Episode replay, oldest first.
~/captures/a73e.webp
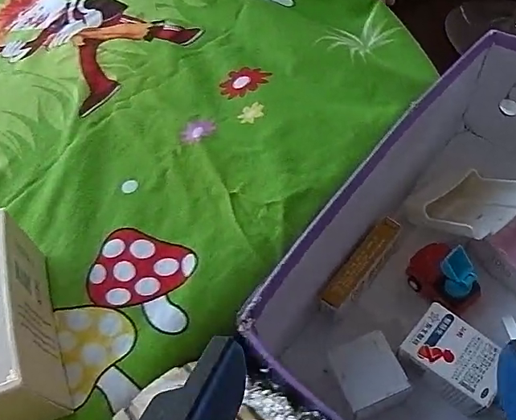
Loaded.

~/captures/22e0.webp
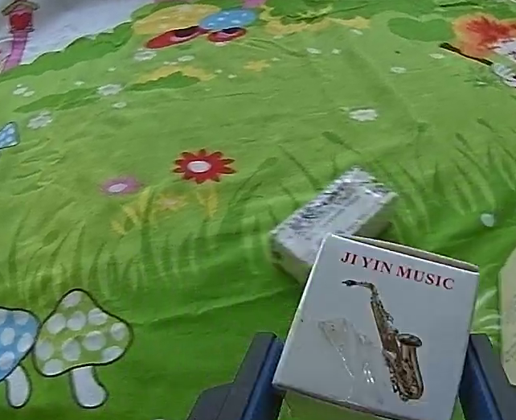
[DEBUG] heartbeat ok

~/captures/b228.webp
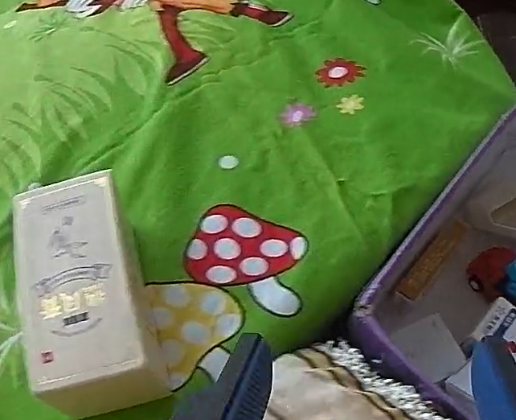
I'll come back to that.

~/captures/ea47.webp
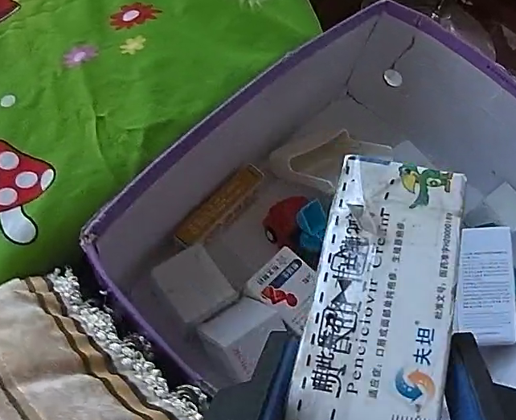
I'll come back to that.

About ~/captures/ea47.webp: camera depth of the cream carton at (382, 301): 11 centimetres
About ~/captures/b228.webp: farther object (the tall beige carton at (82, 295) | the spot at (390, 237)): the spot at (390, 237)
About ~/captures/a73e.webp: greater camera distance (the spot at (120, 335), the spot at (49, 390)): the spot at (120, 335)
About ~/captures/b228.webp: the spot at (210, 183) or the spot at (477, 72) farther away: the spot at (477, 72)
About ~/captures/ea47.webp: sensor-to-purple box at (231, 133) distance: 31 centimetres
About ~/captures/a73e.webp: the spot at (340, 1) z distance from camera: 37 centimetres
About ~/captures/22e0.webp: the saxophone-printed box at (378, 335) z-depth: 10 centimetres
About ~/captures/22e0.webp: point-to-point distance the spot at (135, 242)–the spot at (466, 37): 38 centimetres
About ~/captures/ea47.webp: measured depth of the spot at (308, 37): 34 centimetres
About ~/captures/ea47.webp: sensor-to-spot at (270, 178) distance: 39 centimetres
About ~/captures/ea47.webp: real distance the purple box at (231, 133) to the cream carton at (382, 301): 22 centimetres
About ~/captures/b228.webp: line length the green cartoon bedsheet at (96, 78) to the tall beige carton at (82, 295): 19 centimetres
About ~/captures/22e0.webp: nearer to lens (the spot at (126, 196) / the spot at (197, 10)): the spot at (126, 196)
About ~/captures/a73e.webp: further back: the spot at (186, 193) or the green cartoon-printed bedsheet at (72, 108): the green cartoon-printed bedsheet at (72, 108)
